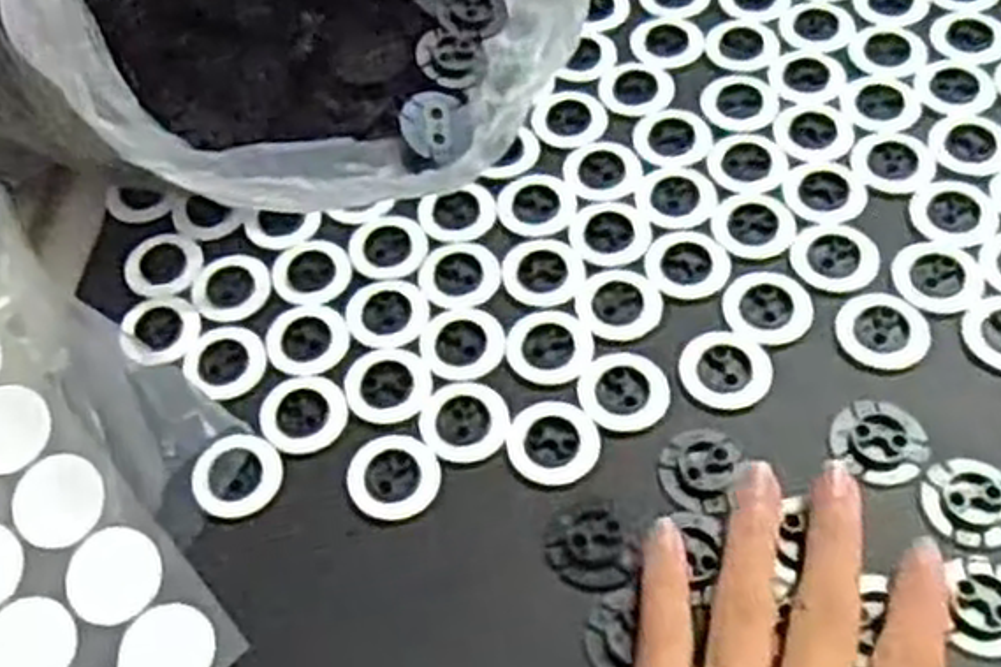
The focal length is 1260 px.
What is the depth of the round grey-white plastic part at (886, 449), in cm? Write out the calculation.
Opposite edges: (828, 442), (930, 442)
True span ~ 3.1 cm
Apparent span = 930 - 828 = 102 px
Depth = focal length * true span / apparent span = 1260 * 3.1 / 102 = 38.3 cm
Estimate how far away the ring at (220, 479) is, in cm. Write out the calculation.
Opposite edges: (191, 476), (284, 476)
True span ~ 2.9 cm
Apparent span = 284 - 191 = 93 px
Depth = focal length * true span / apparent span = 1260 * 2.9 / 93 = 39.3 cm
